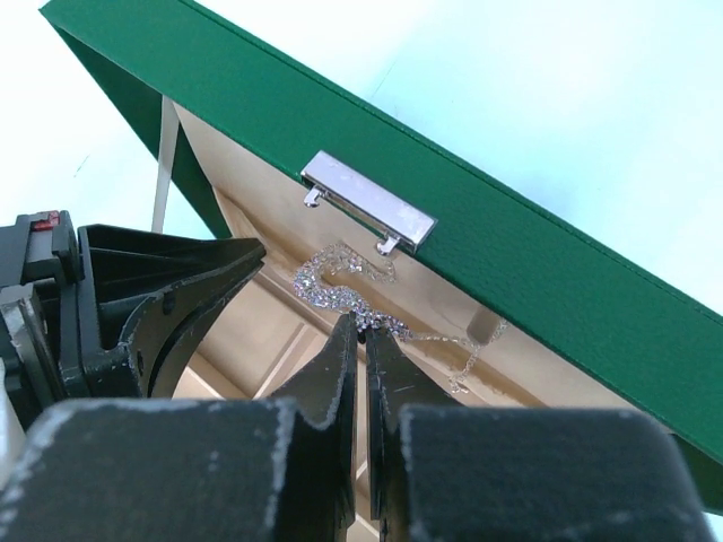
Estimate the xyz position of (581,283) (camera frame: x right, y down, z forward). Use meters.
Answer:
(0.047, 0.005, 0.093)

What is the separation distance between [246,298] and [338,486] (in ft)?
0.933

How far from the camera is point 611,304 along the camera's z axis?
9.2 cm

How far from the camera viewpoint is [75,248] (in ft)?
0.519

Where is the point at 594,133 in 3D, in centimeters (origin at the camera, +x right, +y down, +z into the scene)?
(16.9, -9.0, 31.8)

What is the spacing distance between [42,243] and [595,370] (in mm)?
171

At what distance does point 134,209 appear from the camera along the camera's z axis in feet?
1.196

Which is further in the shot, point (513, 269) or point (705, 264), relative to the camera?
point (705, 264)

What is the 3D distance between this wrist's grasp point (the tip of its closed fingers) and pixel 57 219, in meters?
0.121

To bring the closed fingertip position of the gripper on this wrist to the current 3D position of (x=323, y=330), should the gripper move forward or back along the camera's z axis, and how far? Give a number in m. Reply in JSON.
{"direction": "forward", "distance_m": 0.167}

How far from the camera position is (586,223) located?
0.309 m

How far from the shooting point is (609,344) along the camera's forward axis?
0.090 metres

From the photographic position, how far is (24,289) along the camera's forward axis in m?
0.122

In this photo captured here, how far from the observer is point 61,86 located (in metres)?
0.399

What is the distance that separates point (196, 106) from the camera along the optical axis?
11.1 cm

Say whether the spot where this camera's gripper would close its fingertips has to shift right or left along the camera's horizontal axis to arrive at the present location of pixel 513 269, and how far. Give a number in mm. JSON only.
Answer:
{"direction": "right", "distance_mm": 34}

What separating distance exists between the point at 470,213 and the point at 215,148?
12.4 centimetres

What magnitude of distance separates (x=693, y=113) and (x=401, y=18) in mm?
228

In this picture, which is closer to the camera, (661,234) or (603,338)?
(603,338)

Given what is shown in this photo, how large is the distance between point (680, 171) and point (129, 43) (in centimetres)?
34.0

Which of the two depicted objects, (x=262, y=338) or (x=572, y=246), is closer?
(x=572, y=246)

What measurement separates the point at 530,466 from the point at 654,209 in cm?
33.6

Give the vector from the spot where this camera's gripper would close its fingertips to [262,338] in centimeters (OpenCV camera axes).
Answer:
(-7.2, 4.1, 17.3)

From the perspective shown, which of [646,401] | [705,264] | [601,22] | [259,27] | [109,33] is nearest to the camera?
[646,401]

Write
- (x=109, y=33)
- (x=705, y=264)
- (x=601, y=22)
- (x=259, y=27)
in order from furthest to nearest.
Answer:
1. (x=259, y=27)
2. (x=601, y=22)
3. (x=705, y=264)
4. (x=109, y=33)

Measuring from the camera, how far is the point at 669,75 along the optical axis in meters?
0.316

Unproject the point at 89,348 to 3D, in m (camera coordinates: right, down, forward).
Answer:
(-0.076, 0.025, 0.122)
